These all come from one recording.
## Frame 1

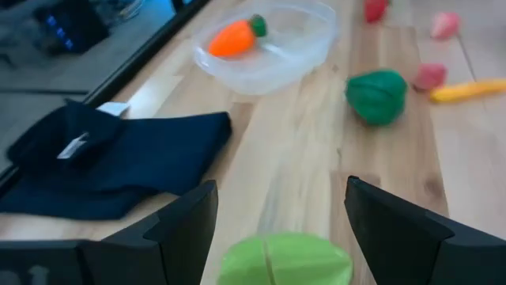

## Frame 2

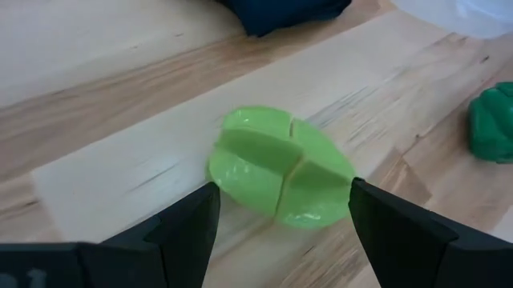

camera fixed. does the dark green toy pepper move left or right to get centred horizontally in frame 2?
left
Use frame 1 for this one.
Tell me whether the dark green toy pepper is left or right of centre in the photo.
right
